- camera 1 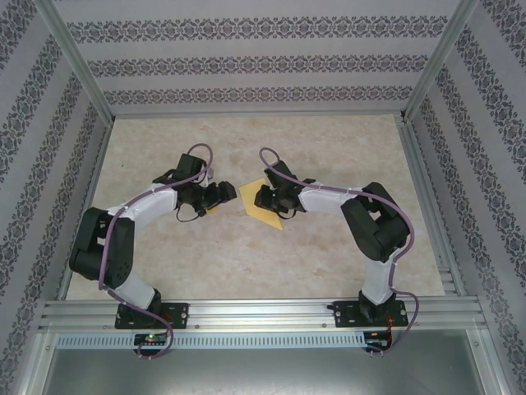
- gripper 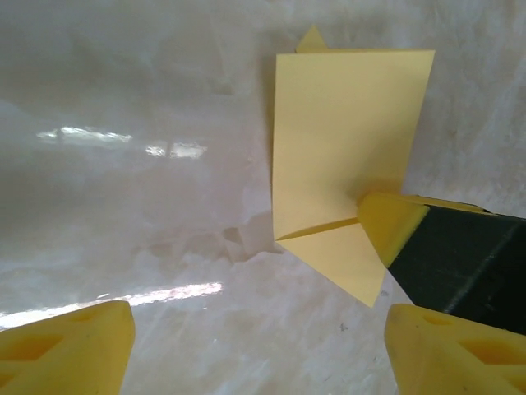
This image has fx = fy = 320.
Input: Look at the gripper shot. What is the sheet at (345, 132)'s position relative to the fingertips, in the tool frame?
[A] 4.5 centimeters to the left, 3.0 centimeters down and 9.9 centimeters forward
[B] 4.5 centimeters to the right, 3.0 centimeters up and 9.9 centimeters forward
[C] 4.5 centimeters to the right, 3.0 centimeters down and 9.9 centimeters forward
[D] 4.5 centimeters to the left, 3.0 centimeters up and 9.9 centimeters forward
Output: [B] 4.5 centimeters to the right, 3.0 centimeters up and 9.9 centimeters forward
